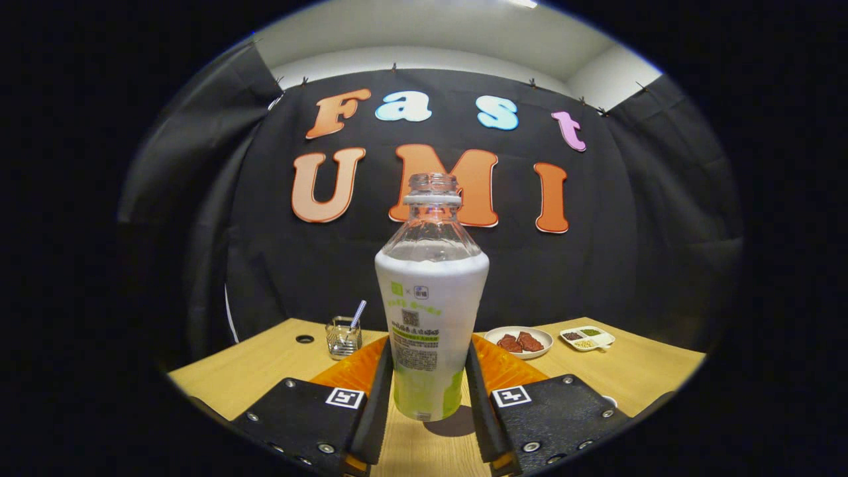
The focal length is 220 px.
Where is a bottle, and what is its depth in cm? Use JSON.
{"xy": [430, 318], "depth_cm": 9.6}
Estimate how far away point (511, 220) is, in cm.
68.4
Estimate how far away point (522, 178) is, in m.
0.701
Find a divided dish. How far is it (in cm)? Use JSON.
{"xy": [587, 338], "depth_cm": 46.2}
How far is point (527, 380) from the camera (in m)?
0.078
